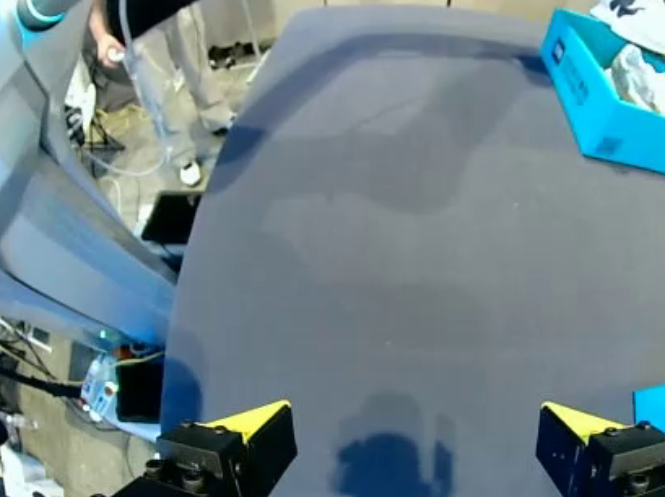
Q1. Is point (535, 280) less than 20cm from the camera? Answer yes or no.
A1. no

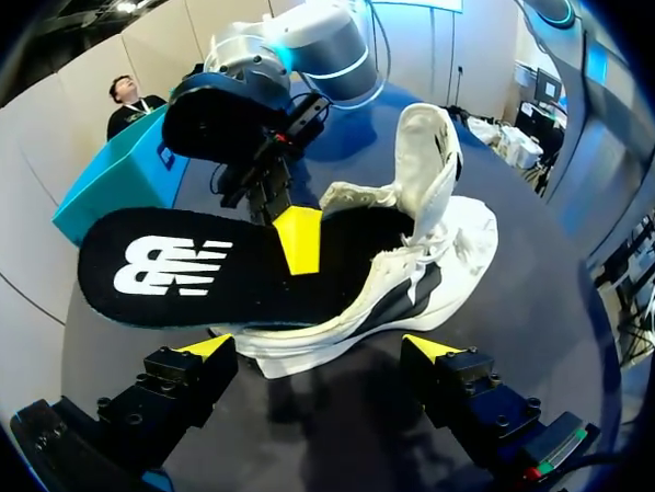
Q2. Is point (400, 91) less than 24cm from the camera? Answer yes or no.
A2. no

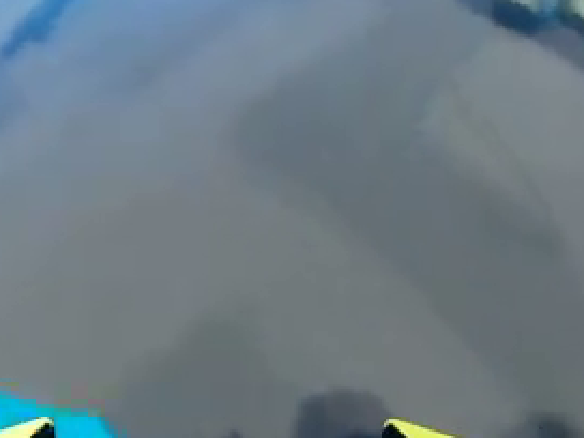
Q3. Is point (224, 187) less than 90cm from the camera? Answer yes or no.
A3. yes

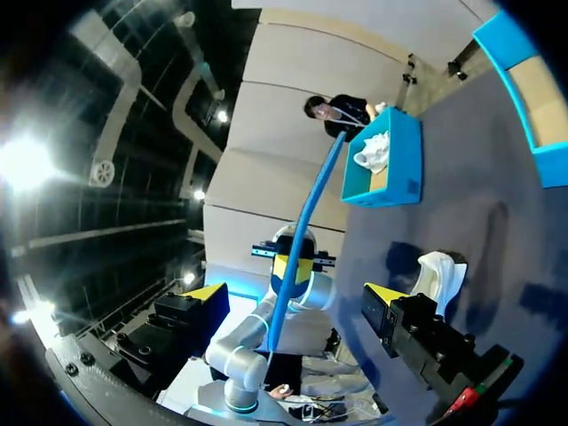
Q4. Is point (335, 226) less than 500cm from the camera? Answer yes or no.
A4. yes

